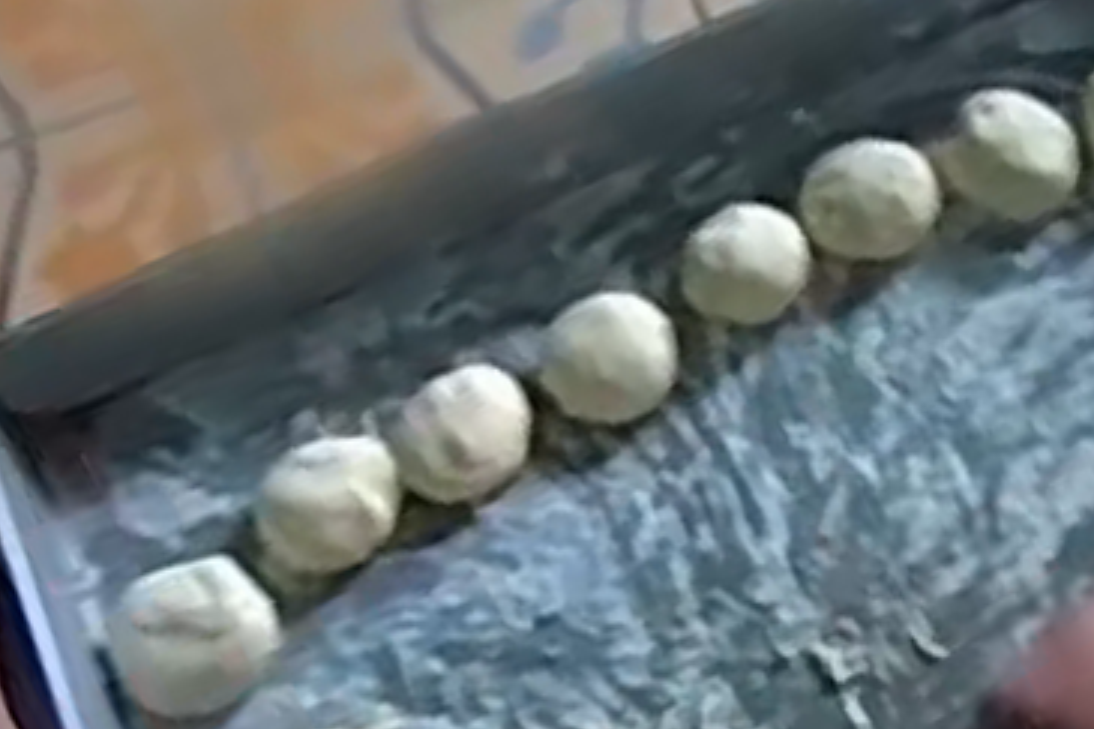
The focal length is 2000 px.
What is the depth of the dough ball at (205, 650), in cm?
66.6
